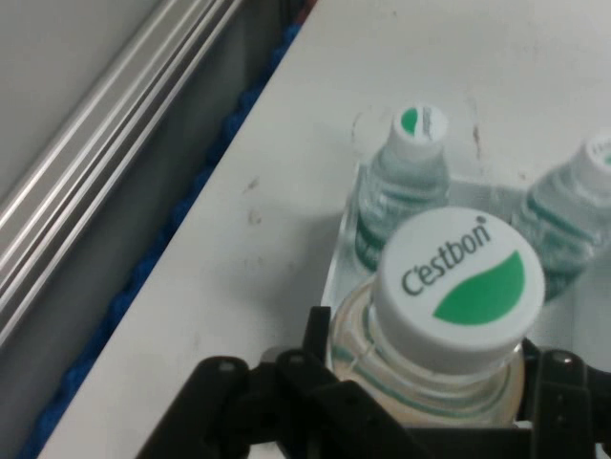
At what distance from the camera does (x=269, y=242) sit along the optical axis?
499 mm

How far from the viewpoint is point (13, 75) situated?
0.540 meters

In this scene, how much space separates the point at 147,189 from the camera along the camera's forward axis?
30.73 inches

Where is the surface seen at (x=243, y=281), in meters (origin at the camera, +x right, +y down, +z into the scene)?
(-0.052, 0.044, 0.483)

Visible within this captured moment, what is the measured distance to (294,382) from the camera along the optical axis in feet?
0.406

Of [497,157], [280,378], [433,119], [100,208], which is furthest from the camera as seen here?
[100,208]

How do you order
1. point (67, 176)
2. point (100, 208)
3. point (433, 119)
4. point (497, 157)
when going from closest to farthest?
point (433, 119), point (497, 157), point (67, 176), point (100, 208)

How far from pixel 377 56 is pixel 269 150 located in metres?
0.161

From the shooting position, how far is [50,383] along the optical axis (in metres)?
0.676

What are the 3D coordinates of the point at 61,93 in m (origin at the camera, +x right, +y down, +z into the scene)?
(-0.254, -0.141, 0.606)

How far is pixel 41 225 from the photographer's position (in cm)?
55.7

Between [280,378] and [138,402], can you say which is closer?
[280,378]

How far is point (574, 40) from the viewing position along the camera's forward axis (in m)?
0.608

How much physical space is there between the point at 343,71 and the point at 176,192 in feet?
1.250

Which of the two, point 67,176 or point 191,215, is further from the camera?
point 67,176

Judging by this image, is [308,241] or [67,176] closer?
[308,241]

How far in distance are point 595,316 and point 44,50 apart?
539mm

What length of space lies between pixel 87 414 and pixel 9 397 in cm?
23.3

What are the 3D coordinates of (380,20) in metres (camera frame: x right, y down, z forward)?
(0.081, -0.226, 0.630)

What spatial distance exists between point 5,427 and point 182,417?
0.610m

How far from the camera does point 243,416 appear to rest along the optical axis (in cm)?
12.8

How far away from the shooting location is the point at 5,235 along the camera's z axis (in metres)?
0.540

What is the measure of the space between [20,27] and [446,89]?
406 mm
